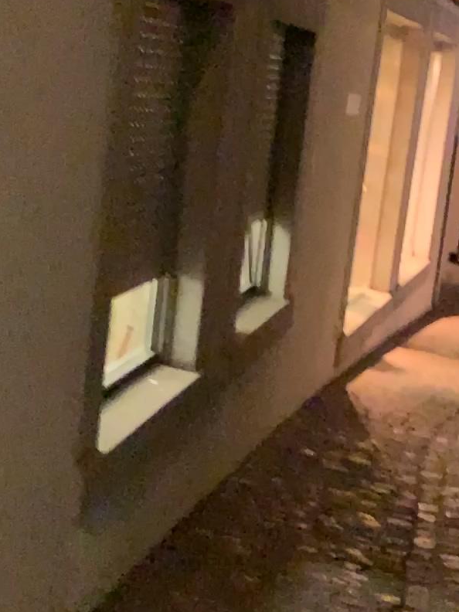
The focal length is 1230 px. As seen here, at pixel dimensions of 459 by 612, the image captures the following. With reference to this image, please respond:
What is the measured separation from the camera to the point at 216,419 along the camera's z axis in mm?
4486

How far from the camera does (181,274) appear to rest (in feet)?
12.7

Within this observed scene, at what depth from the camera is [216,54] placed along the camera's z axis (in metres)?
3.85

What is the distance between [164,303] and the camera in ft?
12.4

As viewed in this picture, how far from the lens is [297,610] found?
3.48 metres

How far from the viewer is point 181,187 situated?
3.78 m

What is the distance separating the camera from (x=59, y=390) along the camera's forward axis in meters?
2.85

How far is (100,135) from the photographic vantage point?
9.35ft
